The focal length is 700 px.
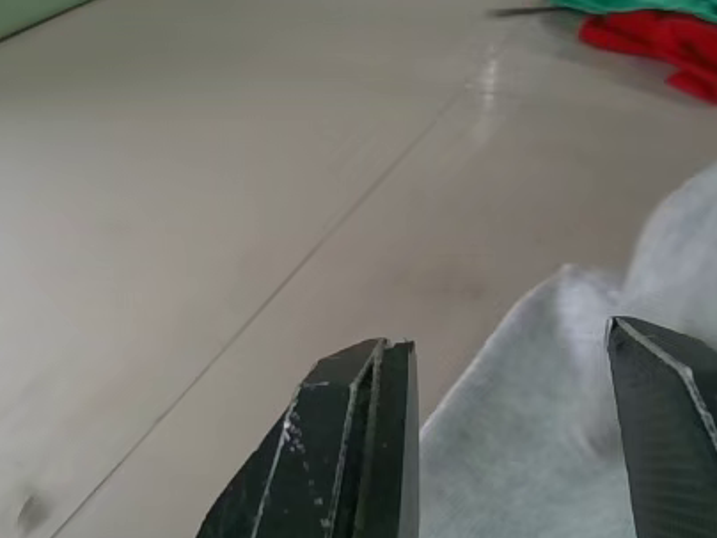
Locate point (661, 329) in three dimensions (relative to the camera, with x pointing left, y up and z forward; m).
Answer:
(-0.039, -0.008, 0.087)

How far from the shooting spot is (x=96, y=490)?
0.21 m

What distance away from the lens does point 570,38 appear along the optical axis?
0.45 metres

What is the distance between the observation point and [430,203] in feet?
1.03

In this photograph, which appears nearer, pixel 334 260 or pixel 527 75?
pixel 334 260

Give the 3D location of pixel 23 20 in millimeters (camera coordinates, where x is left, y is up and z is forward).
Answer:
(192, 143, 435)

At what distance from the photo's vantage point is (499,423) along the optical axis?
0.682 ft

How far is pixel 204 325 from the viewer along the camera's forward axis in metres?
0.26

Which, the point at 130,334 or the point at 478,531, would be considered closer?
the point at 478,531

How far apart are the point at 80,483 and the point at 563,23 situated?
0.41m

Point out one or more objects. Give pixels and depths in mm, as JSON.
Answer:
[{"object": "sock", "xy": [526, 499], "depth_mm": 186}, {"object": "red t-shirt", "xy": [677, 52], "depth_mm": 380}]

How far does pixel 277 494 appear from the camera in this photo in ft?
0.20

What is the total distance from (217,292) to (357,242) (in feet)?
0.20

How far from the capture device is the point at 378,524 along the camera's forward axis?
0.06 m

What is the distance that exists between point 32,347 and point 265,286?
8.4 centimetres

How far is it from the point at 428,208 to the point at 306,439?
0.826 feet

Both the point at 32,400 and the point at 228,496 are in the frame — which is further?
the point at 32,400

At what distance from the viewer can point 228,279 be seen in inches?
11.19
